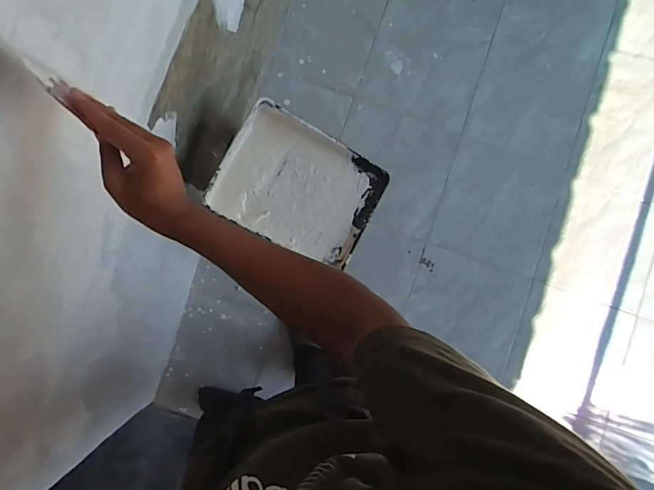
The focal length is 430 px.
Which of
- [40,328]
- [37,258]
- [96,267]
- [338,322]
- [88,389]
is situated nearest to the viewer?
[338,322]

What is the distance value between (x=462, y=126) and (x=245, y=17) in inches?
31.23

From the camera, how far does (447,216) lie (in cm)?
148.2

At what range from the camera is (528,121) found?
1.439 metres

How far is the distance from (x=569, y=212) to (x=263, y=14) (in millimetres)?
1156

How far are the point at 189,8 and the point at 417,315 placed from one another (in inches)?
43.22

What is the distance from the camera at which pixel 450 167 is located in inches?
57.82

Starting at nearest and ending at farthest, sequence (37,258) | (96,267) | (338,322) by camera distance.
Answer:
(338,322)
(37,258)
(96,267)

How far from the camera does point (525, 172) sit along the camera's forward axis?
1447 millimetres

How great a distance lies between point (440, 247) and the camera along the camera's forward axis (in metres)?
1.474

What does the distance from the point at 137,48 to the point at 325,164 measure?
18.74 inches

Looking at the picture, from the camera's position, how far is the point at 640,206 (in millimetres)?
1405

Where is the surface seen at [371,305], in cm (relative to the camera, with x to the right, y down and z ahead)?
(4.4, 6.0, 42.5)

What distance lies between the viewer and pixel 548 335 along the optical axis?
4.751 ft

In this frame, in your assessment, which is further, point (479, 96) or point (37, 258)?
point (479, 96)

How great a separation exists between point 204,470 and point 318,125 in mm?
1152

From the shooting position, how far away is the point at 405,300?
1.443 metres

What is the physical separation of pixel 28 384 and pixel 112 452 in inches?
35.70

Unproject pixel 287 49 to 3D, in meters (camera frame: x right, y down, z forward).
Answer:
(-0.133, -0.656, 1.444)

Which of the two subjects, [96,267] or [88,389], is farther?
[88,389]

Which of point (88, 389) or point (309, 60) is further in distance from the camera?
point (309, 60)

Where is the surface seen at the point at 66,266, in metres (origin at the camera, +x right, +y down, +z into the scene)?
(-0.386, 0.031, 0.637)

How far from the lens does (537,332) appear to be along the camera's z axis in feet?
4.796
